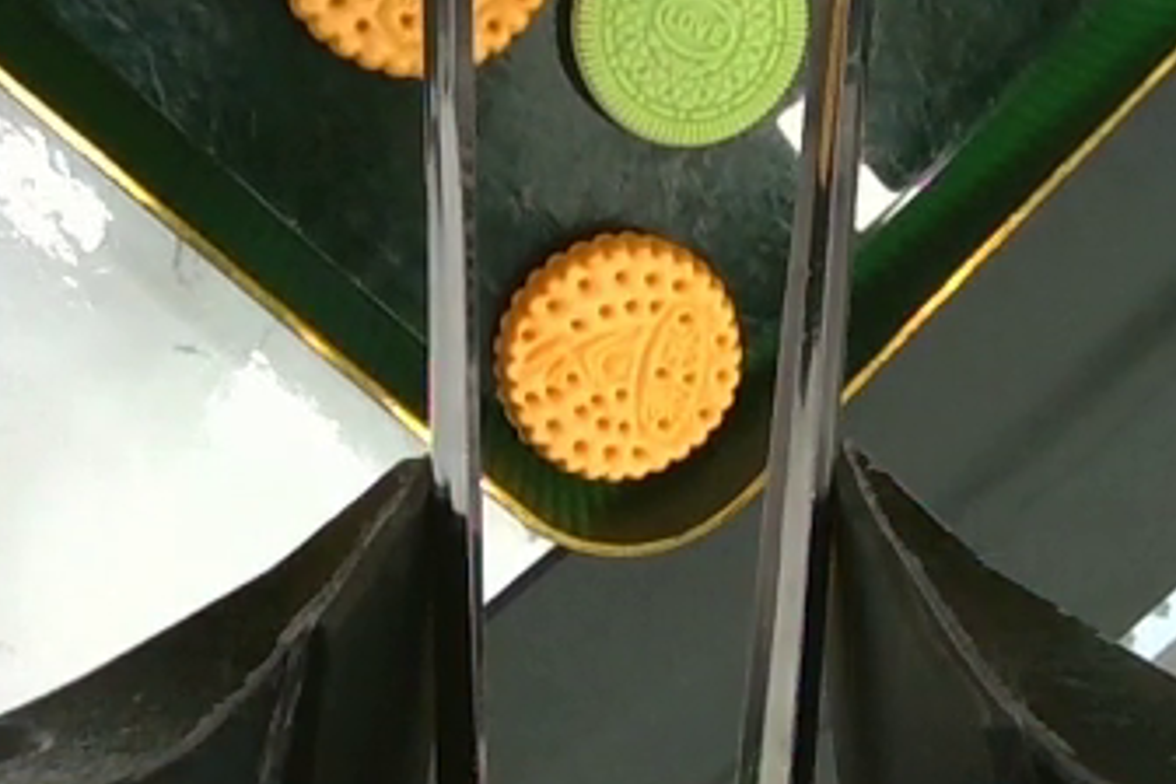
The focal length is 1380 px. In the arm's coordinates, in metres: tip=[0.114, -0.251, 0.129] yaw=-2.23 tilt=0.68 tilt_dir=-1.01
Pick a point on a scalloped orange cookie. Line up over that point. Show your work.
Scalloped orange cookie: pixel (617, 341)
Going straight down, the gripper lands at: (470, 264)
Gap right in the picture ≈ 0.025 m
Gap up in the picture ≈ -0.015 m
Picture right, in the arm's axes = (cos(yaw), sin(yaw)) = (cos(-2.23), sin(-2.23)) = (-0.612, -0.790)
Picture up, in the arm's axes = (-sin(yaw), cos(yaw)) = (0.790, -0.612)
Move = gap right × picture right + gap up × picture up = 0.025 × (-0.612, -0.790) + (-0.015) × (0.790, -0.612) = (-0.027, -0.011) m
Goal = tip + move = (0.114, -0.251) + (-0.027, -0.011) = (0.087, -0.262) m
Length of the move = √((-0.027)² + (-0.011)²) = 0.029 m
Lined up before moving (within 0.02 m)? 0.029 ≥ 0.02, so no
